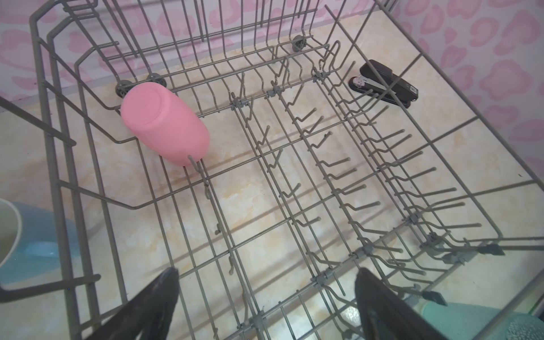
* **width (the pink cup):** 6.7 centimeters.
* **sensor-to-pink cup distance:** 21.1 centimeters.
